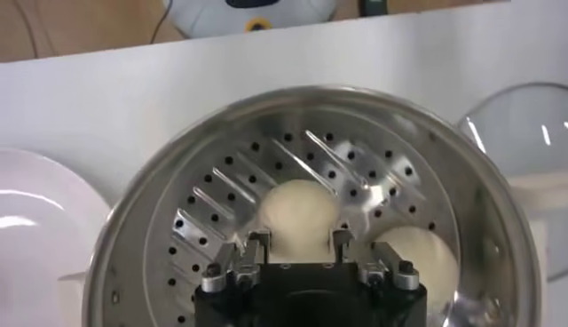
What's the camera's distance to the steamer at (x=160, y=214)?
23.7 cm.
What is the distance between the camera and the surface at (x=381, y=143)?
25.3 cm.
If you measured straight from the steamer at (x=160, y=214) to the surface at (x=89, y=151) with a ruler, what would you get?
21.4 cm.
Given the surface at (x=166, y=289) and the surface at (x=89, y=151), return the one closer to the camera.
The surface at (x=166, y=289).
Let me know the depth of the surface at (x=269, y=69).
38.0 cm.
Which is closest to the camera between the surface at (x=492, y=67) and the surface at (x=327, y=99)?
The surface at (x=327, y=99).
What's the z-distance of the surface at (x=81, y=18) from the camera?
111.9 cm.
